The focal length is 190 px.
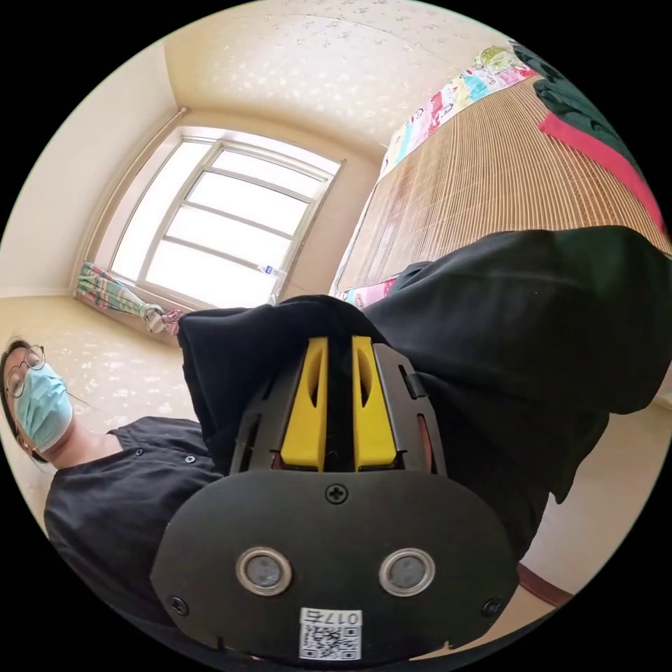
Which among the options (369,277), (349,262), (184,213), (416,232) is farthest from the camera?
(184,213)

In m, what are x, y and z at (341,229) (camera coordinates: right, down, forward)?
(0.052, -0.975, 1.522)

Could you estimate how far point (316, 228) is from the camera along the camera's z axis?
4.879 ft

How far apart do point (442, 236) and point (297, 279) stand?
4.325ft

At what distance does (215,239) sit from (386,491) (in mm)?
2054

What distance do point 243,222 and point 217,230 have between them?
0.264m

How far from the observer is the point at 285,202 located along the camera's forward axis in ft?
5.147

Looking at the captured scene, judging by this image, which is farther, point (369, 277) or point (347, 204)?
point (347, 204)

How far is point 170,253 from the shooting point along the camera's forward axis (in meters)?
1.353

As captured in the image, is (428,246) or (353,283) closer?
(428,246)

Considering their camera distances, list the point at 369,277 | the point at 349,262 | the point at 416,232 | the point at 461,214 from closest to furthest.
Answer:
the point at 461,214
the point at 416,232
the point at 369,277
the point at 349,262

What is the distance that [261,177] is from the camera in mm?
1464

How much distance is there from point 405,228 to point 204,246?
1.762 meters

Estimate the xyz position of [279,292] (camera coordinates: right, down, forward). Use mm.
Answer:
(-452, -416, 1522)

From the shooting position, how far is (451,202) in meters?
0.364

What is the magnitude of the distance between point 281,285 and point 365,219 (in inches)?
32.90

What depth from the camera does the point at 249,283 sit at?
159.3cm

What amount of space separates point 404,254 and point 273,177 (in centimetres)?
190.4

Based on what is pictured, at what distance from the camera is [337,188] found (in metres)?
1.457

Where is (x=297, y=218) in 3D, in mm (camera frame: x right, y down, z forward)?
(-355, -1182, 1624)

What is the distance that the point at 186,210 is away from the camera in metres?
1.325

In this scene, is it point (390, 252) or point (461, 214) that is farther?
point (390, 252)

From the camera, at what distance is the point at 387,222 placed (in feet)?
2.326
